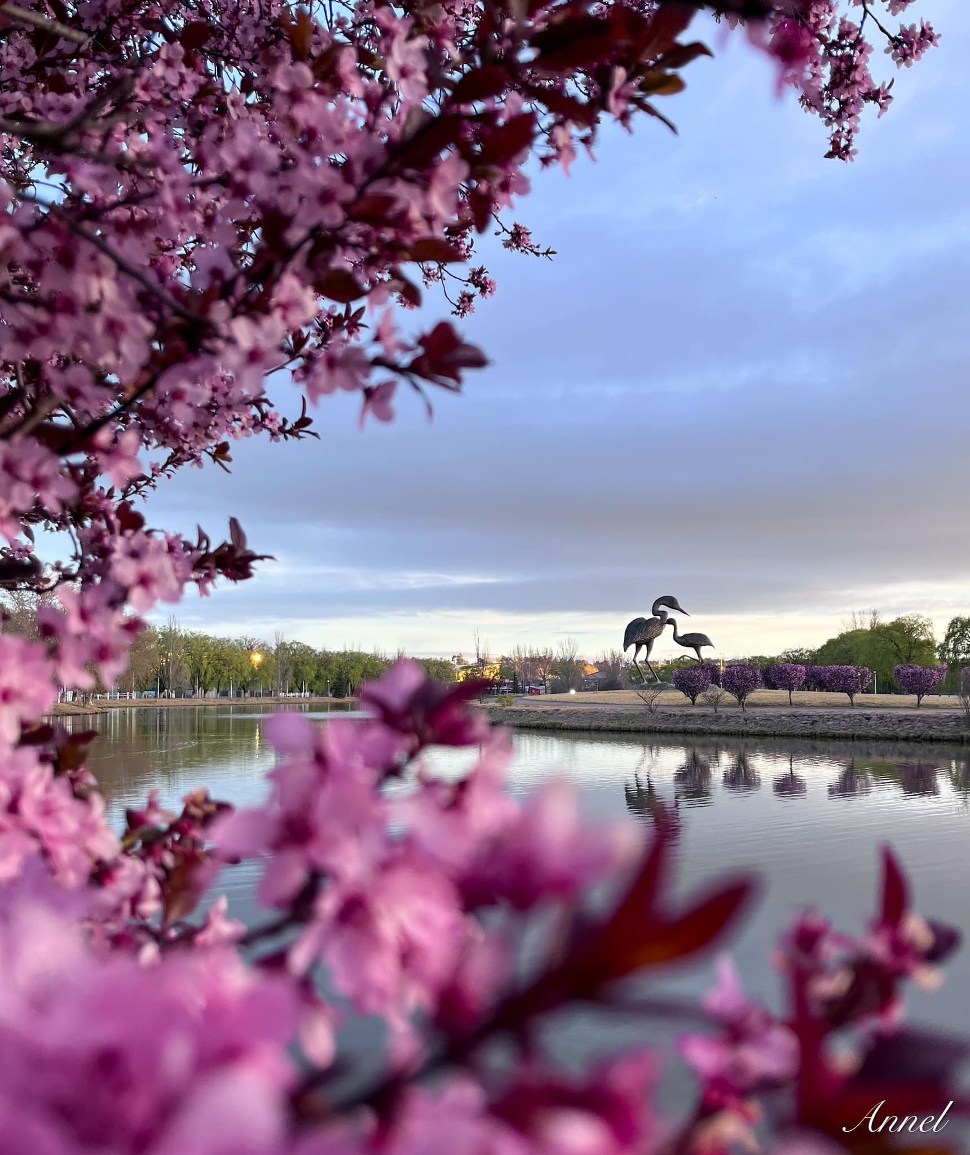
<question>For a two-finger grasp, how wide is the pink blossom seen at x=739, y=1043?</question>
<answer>roughly 2.3 centimeters</answer>
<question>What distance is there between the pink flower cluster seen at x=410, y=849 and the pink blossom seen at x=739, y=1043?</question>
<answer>roughly 8.1 centimeters</answer>
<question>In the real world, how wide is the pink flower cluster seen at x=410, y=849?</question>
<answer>roughly 6.7 centimeters</answer>
